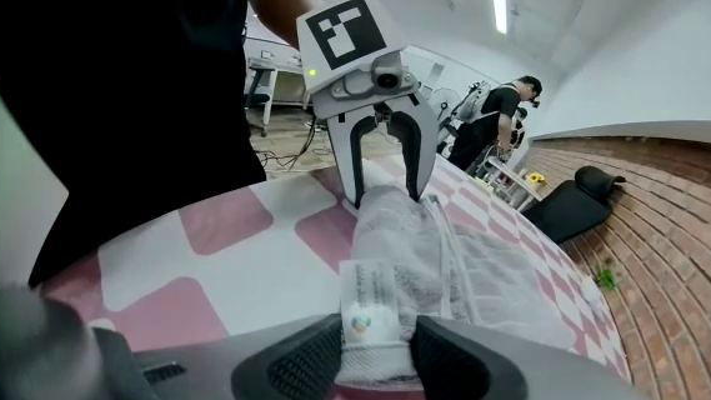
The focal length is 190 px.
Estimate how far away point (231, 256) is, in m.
0.110
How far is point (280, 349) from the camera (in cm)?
6.0
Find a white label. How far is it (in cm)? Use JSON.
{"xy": [371, 321], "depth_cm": 10.4}
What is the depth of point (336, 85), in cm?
14.9
